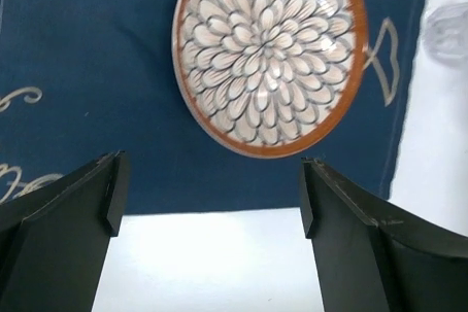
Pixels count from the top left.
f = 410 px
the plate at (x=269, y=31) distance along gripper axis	227 mm
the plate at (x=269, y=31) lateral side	Right
